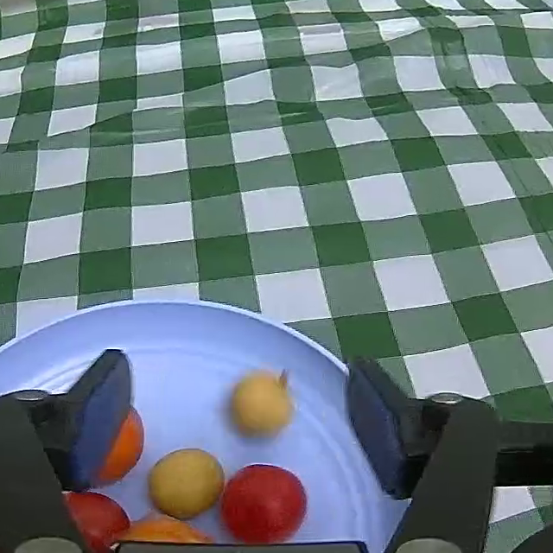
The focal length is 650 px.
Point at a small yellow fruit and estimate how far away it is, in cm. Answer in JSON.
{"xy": [262, 402], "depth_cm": 25.0}
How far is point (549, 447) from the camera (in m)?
0.084
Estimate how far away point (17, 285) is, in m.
0.332
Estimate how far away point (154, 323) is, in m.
0.287
